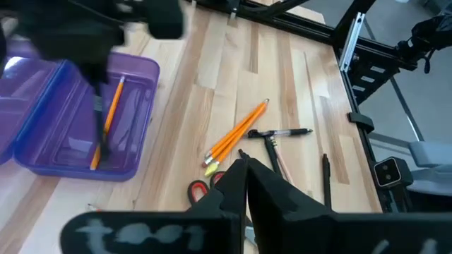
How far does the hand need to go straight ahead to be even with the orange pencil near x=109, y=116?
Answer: Estimated 9 in.
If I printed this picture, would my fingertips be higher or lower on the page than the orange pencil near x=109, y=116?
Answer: In the picture, the fingertips appear lower than the orange pencil near x=109, y=116.
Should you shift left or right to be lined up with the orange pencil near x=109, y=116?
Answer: My answer: left.
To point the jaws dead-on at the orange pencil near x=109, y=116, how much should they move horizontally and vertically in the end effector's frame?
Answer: You'd move 8 in left and 2 in down.
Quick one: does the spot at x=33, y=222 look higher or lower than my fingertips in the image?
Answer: In the image, the spot at x=33, y=222 appears lower than the fingertips.
